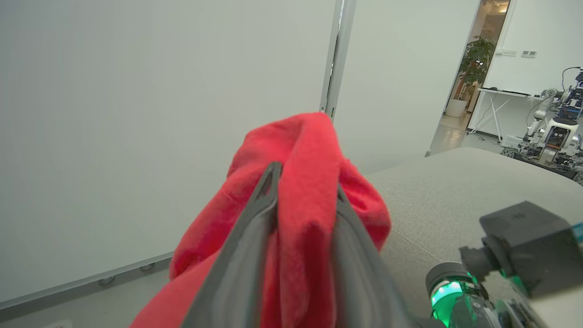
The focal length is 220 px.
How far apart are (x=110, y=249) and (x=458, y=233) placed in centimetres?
79.3

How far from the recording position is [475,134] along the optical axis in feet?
11.81

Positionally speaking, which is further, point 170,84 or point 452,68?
point 452,68

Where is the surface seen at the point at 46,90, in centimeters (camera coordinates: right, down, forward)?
(-43.6, -11.6, 36.7)

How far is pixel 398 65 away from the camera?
95.3 centimetres

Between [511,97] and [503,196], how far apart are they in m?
3.65

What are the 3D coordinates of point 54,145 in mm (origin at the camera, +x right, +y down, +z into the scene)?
(-456, -21, 402)

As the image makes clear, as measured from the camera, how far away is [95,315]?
0.51 metres

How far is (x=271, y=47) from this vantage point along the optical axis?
1.946ft

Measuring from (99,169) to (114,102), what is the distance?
0.494 ft

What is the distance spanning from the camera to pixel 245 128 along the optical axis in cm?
63.2

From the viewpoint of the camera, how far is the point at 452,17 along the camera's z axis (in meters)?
1.06

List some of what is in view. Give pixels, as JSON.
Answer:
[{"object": "red cloth", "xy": [310, 151]}]

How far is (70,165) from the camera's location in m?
0.43

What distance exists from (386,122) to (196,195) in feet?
2.88

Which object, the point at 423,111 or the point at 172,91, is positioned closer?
the point at 172,91

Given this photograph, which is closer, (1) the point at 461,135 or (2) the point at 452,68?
(2) the point at 452,68

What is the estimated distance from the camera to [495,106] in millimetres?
3246
